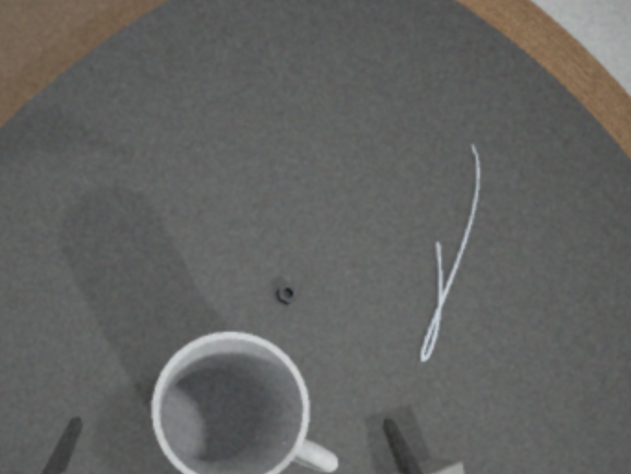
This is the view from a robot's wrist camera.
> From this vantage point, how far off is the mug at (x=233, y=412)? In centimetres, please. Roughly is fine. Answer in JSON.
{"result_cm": 25}
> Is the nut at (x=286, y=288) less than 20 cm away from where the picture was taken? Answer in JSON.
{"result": false}
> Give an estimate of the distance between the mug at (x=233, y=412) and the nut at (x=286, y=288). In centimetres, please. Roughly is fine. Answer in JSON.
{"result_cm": 10}
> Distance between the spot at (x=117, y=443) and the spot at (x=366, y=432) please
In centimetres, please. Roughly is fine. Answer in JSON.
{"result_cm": 18}
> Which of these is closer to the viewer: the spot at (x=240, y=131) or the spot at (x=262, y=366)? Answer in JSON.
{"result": "spot at (x=262, y=366)"}
